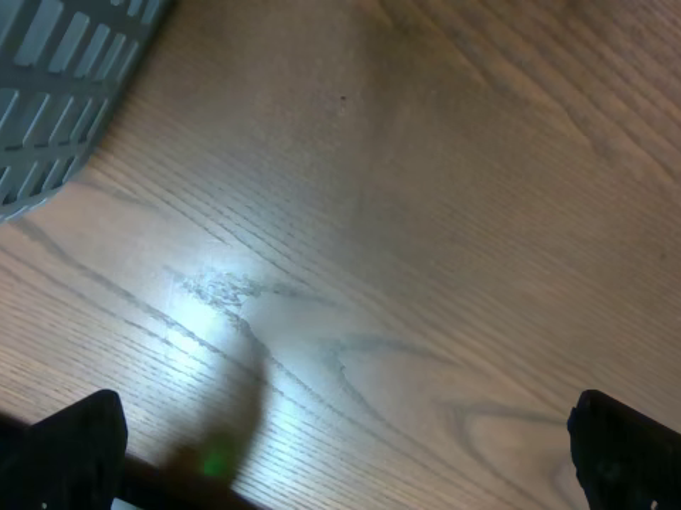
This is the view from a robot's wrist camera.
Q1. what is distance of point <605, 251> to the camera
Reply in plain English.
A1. The depth is 335 mm.

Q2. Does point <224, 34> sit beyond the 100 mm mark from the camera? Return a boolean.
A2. True

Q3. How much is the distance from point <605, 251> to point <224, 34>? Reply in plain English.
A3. Roughly 305 mm.

